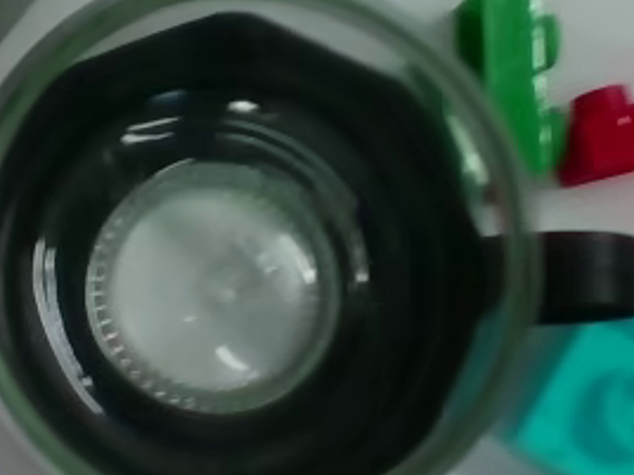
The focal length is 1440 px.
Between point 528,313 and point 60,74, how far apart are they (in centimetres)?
6.9

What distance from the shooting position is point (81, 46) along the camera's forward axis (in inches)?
7.53

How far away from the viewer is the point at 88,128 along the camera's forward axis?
207mm

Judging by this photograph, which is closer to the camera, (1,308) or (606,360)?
(1,308)

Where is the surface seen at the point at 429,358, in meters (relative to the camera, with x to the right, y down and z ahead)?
(0.016, 0.017, 0.206)

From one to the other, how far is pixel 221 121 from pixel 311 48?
0.077ft

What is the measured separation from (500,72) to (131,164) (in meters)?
0.060

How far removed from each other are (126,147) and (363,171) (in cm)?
3.6

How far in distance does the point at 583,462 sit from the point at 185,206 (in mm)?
73

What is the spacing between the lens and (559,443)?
0.224m

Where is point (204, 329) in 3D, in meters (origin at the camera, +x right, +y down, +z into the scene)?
(-0.017, 0.014, 0.223)

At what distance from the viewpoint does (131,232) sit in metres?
0.223

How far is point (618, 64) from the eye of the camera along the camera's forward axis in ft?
0.801

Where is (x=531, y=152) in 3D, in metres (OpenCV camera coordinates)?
(0.034, -0.013, 0.227)

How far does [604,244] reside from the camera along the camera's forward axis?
0.666 ft

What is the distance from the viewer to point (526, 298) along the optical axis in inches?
7.41

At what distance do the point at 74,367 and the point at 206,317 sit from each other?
22mm

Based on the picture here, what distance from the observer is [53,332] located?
21.1cm

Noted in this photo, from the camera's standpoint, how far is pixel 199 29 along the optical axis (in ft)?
0.657
